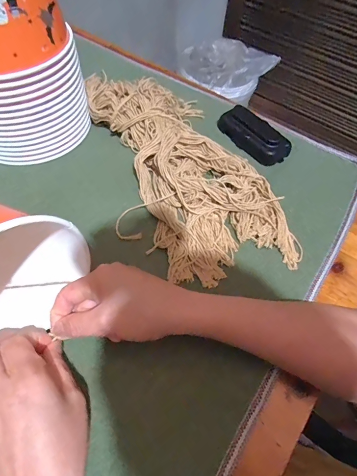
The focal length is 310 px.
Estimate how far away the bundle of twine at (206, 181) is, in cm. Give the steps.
Endpoints: (111, 80), (291, 270)
Actual size: about 33.0 cm
Size in the image = sqrt((291 - 111)^2 + (270 - 80)^2) = 262 px
Distance = focal length * actual size / size in the image = 310 * 33.0 / 262 = 39.0 cm
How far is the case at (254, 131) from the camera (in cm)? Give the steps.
Endpoints: (222, 113), (284, 158)
Actual size: about 10.8 cm
Size in the image = sqrt((284 - 222)^2 + (158 - 113)^2) = 77 px
Distance = focal length * actual size / size in the image = 310 * 10.8 / 77 = 43.5 cm
